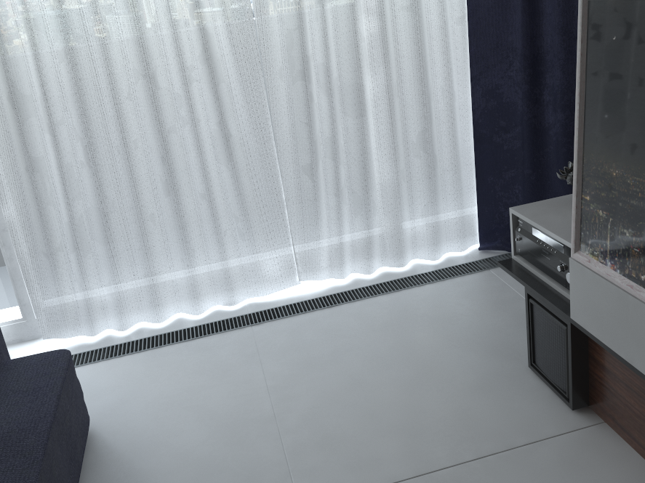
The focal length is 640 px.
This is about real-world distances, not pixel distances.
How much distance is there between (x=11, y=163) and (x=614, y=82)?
217 centimetres

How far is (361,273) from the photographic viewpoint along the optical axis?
2989mm

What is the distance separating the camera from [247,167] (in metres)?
2.71

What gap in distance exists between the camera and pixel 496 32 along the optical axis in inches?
107

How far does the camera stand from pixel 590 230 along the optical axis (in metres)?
1.67

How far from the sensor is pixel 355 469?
6.12 ft

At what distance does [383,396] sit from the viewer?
2.15 meters

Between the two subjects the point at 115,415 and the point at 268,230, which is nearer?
the point at 115,415

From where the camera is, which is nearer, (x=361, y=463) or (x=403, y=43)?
(x=361, y=463)

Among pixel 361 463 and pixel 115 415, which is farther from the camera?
pixel 115 415

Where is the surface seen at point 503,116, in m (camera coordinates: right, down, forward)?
(0.81, -0.56, 2.85)

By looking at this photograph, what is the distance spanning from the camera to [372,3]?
2586 mm

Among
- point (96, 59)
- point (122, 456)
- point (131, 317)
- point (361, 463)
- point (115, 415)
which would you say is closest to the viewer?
point (361, 463)

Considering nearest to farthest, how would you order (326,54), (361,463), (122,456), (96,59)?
(361,463), (122,456), (96,59), (326,54)

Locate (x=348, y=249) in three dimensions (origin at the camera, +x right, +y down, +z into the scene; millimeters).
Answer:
(120, 35, 2956)

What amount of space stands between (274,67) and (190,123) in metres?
0.41

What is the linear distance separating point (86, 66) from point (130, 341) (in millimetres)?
1136

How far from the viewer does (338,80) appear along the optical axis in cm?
269

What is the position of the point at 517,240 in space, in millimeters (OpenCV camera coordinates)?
(654, -6, 2165)

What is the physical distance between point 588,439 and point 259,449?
948mm

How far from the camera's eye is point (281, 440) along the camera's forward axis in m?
2.02

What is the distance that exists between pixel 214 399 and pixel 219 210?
0.82 m

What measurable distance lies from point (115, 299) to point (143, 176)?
545 millimetres
